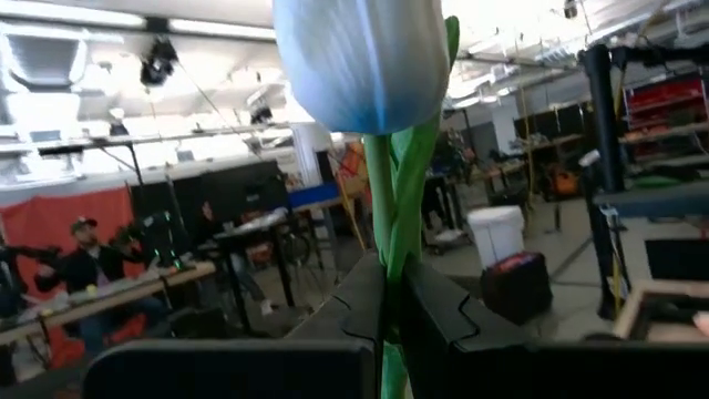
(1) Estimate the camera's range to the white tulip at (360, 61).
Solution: 0.08 m
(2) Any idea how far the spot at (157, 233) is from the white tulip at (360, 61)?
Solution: 3.01 m
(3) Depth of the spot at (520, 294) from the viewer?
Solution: 2.26 m
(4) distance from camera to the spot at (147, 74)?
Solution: 3.77 m
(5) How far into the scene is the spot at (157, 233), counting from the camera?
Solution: 2.68 m
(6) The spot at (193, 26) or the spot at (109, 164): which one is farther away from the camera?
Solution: the spot at (109, 164)
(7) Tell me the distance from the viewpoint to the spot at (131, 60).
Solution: 3.52 m
